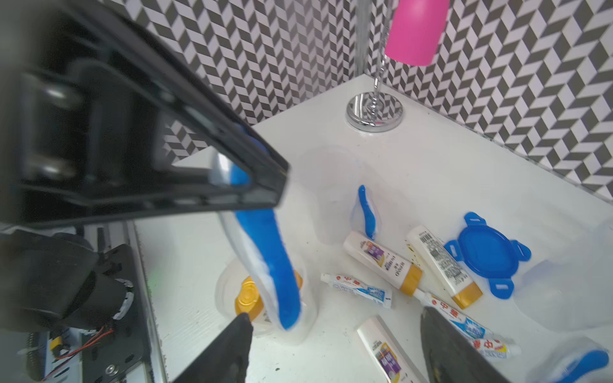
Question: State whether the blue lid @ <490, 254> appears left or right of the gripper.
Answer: right

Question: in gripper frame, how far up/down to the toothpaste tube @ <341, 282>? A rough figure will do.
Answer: 15 centimeters down

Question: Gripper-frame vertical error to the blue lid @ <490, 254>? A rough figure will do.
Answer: 13 centimeters down

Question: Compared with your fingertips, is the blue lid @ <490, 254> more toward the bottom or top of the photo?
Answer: top

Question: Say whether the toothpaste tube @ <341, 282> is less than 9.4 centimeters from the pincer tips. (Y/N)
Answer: N

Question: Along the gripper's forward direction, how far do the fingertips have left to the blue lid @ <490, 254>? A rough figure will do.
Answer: 20 centimeters

